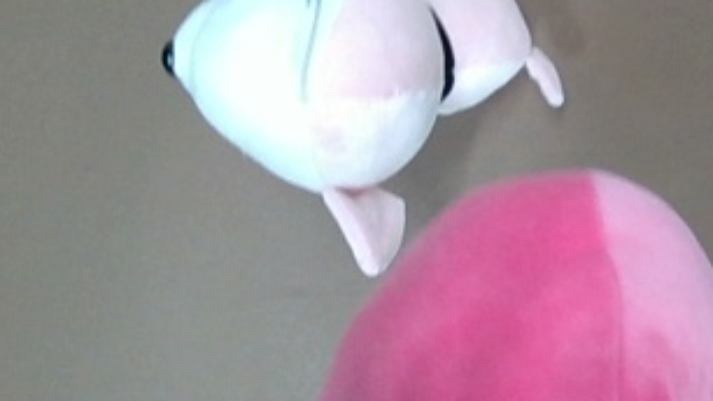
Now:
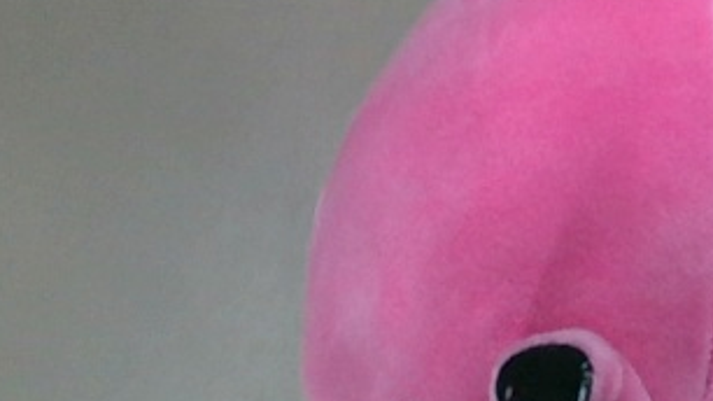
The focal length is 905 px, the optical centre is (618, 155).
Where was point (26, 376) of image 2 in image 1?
[2, 33]
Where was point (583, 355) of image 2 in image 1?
moved
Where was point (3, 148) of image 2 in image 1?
out of view
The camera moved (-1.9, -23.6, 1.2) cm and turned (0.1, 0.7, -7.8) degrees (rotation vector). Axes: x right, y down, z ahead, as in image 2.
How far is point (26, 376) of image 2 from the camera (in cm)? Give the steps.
Match in image 1: (2, 33)
Lens distortion: too large to triangulate
Estimated depth ≈ 48.8 cm
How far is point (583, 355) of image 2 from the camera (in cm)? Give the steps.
Match in image 1: it moved, so can't triangulate
Estimated depth ≈ 15.3 cm
